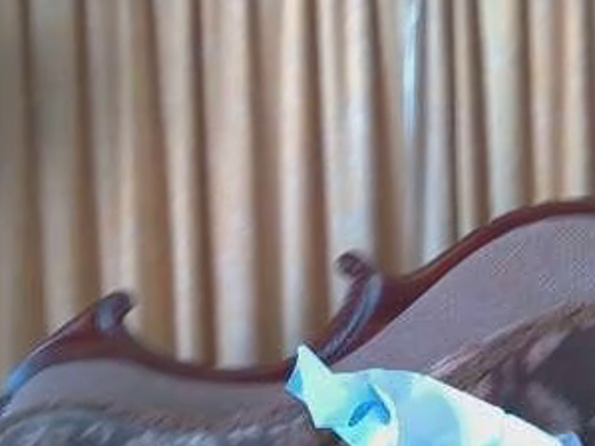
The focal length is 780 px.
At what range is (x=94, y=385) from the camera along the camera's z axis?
1.76 metres

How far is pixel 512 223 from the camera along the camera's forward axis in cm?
172.5

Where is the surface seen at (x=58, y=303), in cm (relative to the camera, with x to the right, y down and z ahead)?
(-73.2, 25.2, 244.6)

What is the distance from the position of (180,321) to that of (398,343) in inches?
34.14

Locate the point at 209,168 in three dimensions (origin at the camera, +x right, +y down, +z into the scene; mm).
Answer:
(-256, -159, 2367)

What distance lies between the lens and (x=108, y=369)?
179.8 cm

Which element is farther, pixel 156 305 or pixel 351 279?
pixel 156 305

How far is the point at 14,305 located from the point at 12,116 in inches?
22.72

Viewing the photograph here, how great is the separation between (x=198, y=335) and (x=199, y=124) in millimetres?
628

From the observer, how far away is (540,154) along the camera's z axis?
226.8cm

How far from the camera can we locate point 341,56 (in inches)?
90.83

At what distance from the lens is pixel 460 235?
2.25 m

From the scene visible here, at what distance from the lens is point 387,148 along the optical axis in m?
2.28

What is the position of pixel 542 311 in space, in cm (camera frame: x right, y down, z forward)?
(51.8, 18.7, 160.8)

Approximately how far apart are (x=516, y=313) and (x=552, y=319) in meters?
0.16

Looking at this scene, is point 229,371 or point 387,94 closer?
point 229,371

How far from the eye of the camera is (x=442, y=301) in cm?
171.3

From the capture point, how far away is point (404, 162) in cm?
227.7

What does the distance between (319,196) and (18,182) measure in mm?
923

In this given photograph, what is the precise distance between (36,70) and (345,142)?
3.151 ft
